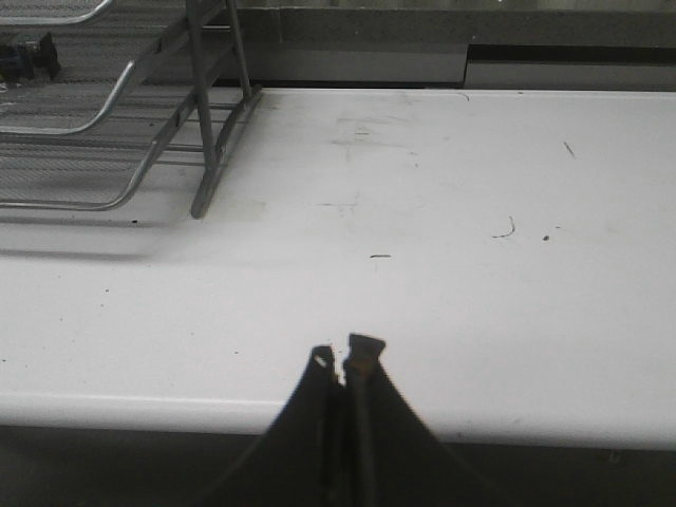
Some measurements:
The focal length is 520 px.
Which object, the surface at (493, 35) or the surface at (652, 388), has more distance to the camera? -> the surface at (493, 35)
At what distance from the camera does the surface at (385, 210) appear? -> 17 in
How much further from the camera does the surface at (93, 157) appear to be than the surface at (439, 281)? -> 5 in
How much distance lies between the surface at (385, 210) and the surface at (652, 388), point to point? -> 9 in
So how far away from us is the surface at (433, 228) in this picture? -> 16 in
